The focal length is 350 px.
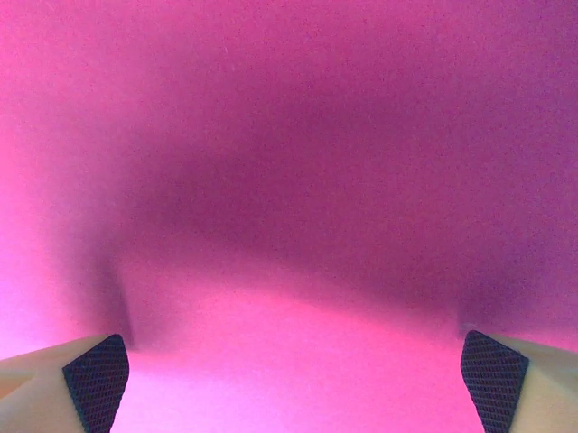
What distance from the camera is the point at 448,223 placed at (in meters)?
0.09

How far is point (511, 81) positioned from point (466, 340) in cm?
6.5

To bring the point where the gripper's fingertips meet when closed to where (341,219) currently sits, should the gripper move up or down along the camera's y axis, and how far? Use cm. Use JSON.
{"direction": "up", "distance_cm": 3.5}

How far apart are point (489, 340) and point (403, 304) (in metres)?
0.02

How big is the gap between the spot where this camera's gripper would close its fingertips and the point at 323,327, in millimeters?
12

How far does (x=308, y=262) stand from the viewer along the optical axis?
0.308ft

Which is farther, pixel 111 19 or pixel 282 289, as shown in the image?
pixel 282 289

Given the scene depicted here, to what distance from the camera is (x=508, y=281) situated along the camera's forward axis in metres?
0.10

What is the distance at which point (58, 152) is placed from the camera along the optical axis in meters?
0.08

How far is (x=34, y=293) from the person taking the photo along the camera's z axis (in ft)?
0.31

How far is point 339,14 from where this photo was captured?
75 millimetres

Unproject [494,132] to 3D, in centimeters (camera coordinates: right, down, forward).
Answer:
(4.9, -2.1, 8.4)

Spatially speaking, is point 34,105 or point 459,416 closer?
point 34,105

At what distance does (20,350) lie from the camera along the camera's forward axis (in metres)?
0.10

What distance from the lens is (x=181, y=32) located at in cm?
7.6

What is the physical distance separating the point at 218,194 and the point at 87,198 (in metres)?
0.03

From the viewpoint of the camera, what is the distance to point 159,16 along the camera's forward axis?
75 millimetres

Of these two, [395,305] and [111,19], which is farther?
[395,305]

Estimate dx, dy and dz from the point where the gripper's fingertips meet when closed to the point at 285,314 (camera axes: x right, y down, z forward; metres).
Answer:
(-0.003, -0.008, 0.006)

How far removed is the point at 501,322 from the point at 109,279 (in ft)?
0.36

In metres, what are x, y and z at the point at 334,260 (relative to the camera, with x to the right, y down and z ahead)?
(0.012, 0.011, 0.094)

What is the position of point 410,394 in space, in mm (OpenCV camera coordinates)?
(37, 54, 109)

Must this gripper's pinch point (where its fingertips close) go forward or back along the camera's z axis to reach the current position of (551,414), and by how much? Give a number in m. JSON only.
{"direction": "back", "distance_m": 0.030}

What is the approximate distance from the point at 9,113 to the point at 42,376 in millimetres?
58
